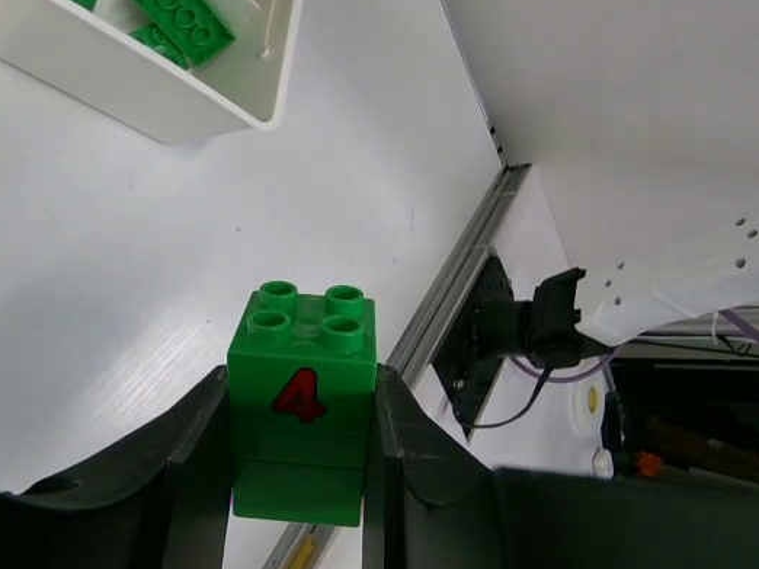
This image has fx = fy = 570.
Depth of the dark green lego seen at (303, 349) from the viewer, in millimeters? 123 mm
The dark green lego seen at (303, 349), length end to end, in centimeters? 5.4 cm
